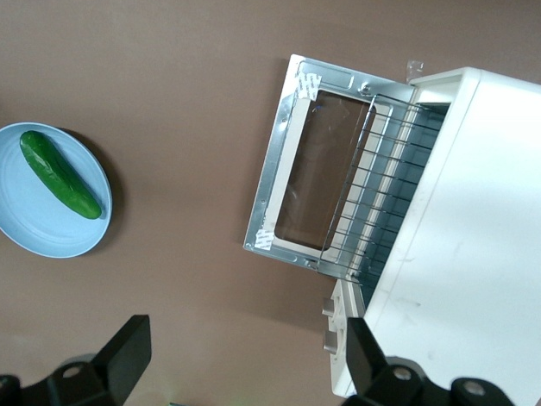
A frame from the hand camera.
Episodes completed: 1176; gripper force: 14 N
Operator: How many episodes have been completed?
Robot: A total of 1176 episodes have been completed.
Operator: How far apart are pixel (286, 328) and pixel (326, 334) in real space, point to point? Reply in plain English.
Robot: About 187 millimetres.
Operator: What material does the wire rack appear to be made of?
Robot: Metal
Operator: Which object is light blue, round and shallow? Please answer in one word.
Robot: Plate
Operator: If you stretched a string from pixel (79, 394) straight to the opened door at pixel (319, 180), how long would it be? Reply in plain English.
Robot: Close to 451 millimetres.
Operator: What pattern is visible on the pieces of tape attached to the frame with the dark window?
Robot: Stripes
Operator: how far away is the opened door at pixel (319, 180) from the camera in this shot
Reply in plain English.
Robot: Looks like 508 millimetres.
